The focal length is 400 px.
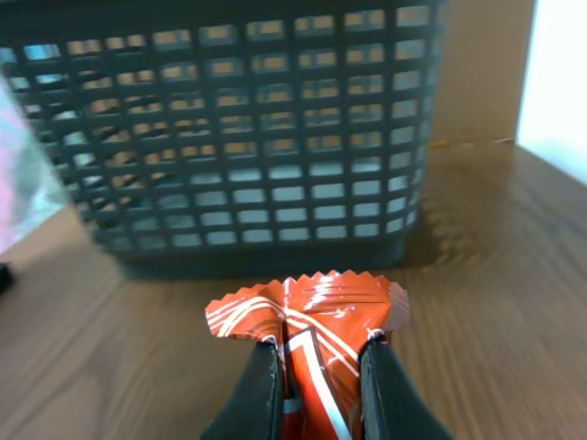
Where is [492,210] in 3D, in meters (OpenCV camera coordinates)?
(0.252, -0.012, 0.490)

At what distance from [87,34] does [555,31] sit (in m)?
0.647

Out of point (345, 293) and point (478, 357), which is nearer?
point (345, 293)

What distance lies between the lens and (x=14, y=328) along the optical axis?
0.396 meters

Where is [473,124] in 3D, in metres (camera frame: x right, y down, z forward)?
(0.335, -0.178, 0.717)

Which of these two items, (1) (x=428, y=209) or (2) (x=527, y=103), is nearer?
(1) (x=428, y=209)

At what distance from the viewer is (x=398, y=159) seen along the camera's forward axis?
33.4 centimetres

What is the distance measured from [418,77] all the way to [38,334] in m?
0.409

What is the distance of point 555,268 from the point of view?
37.0 cm

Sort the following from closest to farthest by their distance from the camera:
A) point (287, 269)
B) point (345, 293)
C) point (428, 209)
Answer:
point (345, 293)
point (287, 269)
point (428, 209)

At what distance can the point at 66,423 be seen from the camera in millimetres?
287

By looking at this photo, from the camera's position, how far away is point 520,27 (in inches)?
25.05

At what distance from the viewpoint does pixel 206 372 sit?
0.314 metres

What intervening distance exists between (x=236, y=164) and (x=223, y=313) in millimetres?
257

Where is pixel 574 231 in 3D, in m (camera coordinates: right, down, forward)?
(0.313, 0.013, 0.424)

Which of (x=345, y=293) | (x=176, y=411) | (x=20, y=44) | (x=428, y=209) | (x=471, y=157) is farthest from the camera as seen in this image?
(x=471, y=157)

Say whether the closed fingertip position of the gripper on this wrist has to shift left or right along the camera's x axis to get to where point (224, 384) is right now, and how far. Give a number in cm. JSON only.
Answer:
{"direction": "left", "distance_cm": 5.6}

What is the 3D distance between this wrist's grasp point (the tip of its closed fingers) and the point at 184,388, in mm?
243

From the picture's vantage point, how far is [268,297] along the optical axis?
0.099m

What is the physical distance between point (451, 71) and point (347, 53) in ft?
1.559

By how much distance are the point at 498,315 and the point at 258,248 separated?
0.224 m

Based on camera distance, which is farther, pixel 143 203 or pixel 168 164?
pixel 143 203

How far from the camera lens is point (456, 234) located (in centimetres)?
44.8

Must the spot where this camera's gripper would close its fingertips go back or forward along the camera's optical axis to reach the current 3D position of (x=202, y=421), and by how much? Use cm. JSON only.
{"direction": "forward", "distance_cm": 18.0}

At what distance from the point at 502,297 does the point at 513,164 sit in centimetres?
36.3

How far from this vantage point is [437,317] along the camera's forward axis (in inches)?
13.11

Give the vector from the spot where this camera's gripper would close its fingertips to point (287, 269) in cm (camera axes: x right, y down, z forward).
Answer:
(-1.0, 1.6, 31.4)
